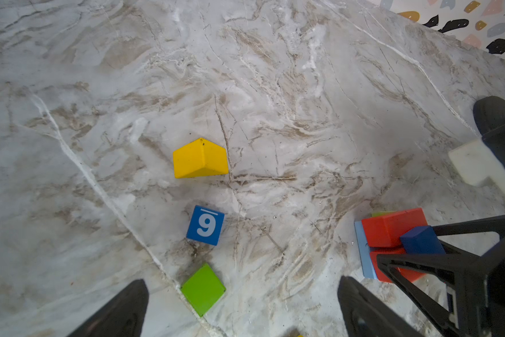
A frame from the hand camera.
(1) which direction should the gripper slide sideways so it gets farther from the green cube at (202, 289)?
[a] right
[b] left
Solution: a
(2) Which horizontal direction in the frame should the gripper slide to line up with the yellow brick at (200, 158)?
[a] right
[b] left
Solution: b
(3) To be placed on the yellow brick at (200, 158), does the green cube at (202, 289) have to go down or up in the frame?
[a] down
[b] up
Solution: b
